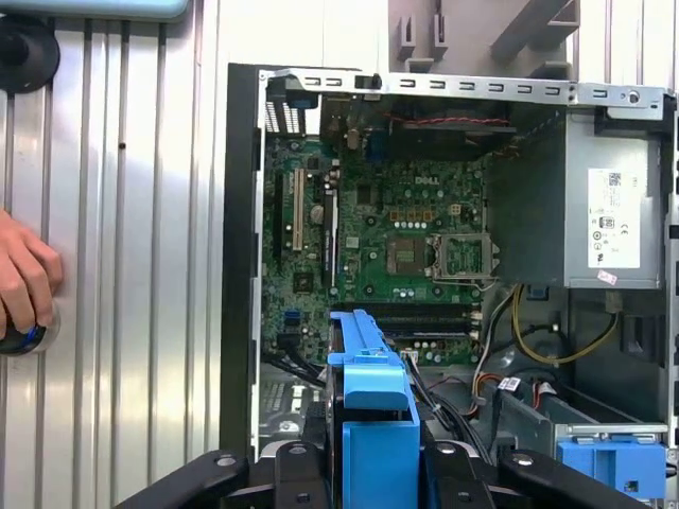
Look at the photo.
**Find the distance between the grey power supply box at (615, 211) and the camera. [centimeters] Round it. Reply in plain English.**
The camera sees the grey power supply box at (615, 211) at a depth of 33 cm.

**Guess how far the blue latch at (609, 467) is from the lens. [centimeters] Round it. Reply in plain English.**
Along the camera's viewing axis, the blue latch at (609, 467) is 32 cm out.

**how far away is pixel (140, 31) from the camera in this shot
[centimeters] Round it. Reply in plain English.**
From where the picture was taken, pixel (140, 31) is about 47 cm away.

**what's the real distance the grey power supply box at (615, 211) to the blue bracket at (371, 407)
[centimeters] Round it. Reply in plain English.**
The grey power supply box at (615, 211) and the blue bracket at (371, 407) sit about 31 cm from each other.

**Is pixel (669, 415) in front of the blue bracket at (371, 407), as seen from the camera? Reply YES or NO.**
NO

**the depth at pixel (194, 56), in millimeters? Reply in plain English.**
Pixel (194, 56) appears at a camera distance of 469 mm.

